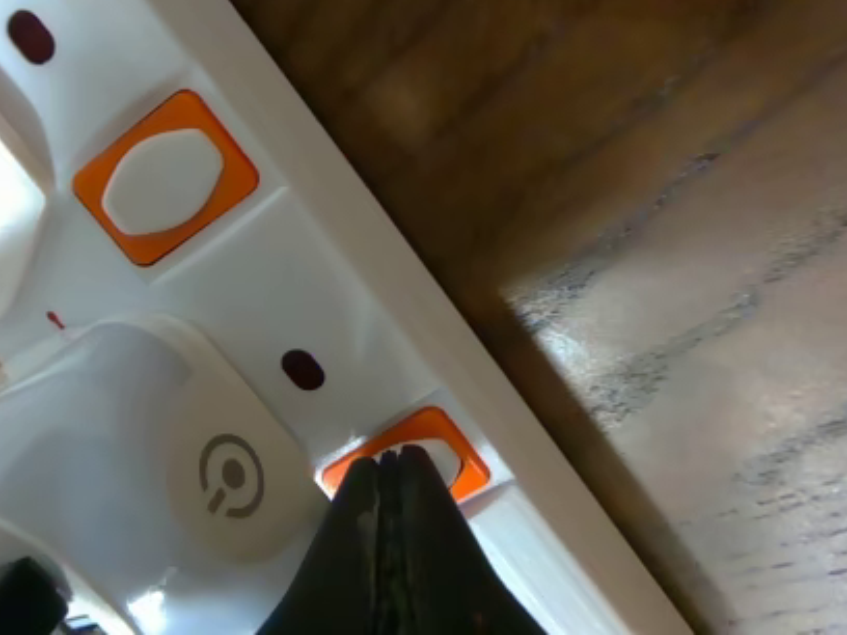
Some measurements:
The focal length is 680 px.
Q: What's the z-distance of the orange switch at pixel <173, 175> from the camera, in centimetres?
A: 8.7 centimetres or so.
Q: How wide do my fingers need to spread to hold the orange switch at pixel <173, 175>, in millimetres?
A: Looks like 15 millimetres.
